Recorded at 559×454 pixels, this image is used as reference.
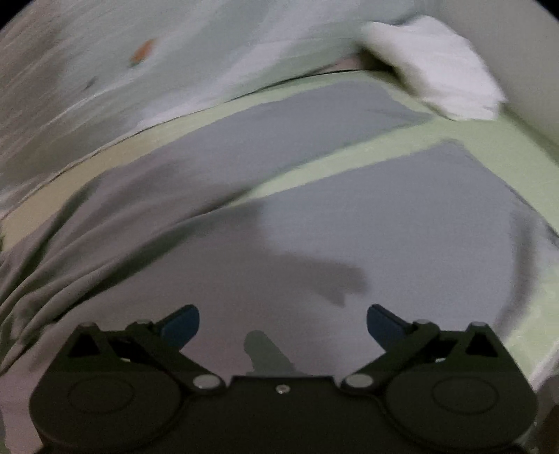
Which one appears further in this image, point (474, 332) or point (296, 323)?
point (296, 323)

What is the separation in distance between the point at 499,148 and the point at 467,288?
12.40 inches

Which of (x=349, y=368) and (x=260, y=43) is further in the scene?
(x=260, y=43)

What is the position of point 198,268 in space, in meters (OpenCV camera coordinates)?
(-0.076, 0.023, 0.216)

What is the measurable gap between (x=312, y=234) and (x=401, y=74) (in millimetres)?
481

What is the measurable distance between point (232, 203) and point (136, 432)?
9.70 inches

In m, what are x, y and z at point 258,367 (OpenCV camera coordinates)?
(-0.019, 0.085, 0.161)

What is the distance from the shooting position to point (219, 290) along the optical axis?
7.91 inches

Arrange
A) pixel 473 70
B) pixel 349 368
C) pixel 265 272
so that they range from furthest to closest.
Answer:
pixel 473 70, pixel 265 272, pixel 349 368

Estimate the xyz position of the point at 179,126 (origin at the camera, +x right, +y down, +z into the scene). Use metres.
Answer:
(-0.207, -0.221, 0.437)

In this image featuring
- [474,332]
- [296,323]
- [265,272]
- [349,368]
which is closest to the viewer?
[474,332]

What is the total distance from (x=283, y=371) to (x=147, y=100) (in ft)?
1.78

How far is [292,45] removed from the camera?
0.44 meters

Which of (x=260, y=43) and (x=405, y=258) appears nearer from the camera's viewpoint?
(x=405, y=258)

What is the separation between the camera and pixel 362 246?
0.21 metres

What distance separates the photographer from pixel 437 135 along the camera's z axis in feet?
1.08

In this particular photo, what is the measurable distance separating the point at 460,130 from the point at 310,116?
265 millimetres

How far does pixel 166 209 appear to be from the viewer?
0.27 m

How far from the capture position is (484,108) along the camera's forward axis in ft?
1.21

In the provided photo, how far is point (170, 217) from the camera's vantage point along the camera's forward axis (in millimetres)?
258

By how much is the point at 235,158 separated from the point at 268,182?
0.08m

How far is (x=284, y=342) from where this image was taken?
0.17 metres

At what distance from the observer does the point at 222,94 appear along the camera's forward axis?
0.47m
